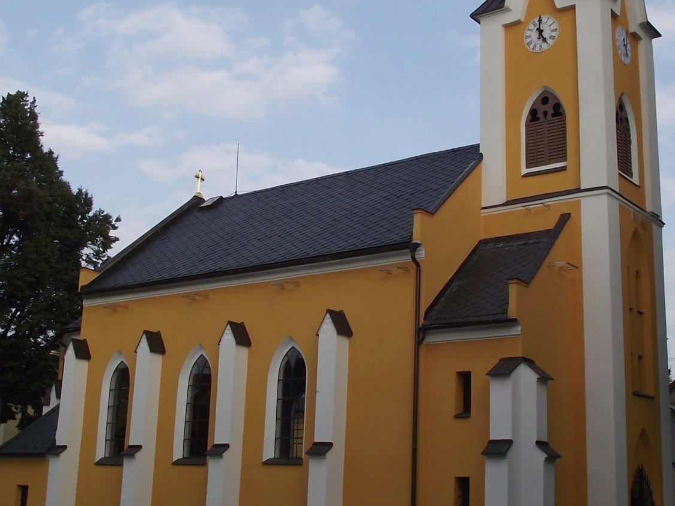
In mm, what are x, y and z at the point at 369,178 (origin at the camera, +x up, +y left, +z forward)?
(2121, -918, 26638)

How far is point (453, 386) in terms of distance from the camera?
1962 centimetres

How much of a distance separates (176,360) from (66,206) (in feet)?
64.8

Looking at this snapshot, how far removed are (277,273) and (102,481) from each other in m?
8.07

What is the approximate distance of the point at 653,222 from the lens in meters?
23.5

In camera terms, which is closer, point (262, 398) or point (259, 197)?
point (262, 398)

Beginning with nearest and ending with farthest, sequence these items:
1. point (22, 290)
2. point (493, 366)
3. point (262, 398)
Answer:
point (493, 366)
point (262, 398)
point (22, 290)

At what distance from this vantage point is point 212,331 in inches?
992

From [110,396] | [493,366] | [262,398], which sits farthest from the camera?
[110,396]

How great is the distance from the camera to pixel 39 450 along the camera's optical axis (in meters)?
28.1

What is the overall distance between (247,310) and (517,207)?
7367 millimetres

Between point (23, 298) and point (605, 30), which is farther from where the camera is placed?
point (23, 298)

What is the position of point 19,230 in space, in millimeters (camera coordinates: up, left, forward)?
(1009, 14073, 42242)

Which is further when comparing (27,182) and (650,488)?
(27,182)

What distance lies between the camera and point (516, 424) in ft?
59.5

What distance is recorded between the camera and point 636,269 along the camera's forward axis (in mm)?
22527

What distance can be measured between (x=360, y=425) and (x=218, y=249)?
8288 millimetres

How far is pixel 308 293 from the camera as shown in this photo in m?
23.0

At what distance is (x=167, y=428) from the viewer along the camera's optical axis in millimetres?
25407

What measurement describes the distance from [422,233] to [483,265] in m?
1.81

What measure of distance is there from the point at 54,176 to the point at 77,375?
59.2ft

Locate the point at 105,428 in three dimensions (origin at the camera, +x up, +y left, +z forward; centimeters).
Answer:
(-499, 657, 2728)

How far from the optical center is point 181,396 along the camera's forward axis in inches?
1001
